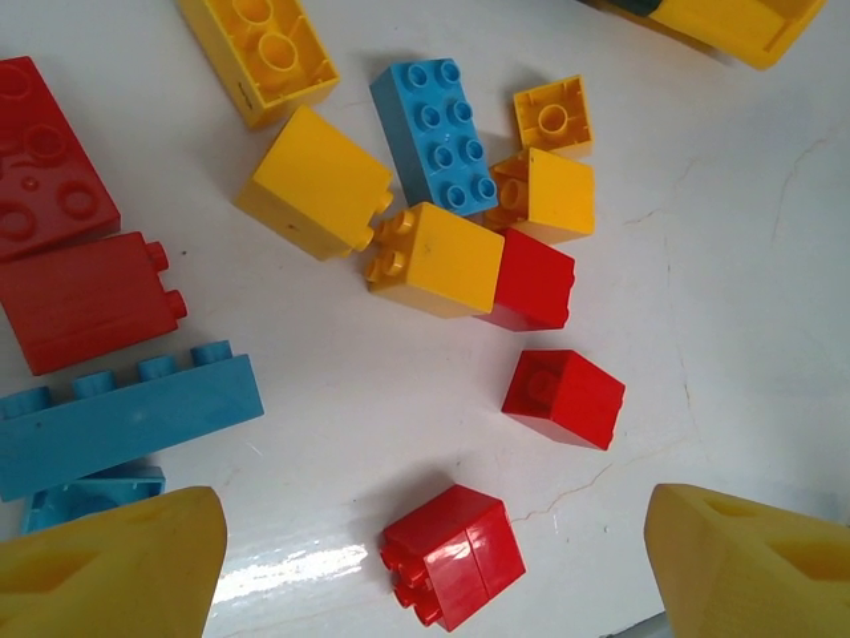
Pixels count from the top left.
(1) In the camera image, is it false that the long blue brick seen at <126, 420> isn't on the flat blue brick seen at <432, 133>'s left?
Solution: Yes.
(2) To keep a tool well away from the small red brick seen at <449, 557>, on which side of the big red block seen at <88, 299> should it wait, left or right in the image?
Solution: Left.
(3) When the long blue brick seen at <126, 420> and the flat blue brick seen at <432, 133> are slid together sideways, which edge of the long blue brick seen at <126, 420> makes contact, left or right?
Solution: Right.
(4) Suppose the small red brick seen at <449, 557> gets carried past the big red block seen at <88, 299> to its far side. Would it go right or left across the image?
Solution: Left.
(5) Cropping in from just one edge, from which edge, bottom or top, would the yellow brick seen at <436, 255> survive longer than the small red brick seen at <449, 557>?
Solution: Bottom.
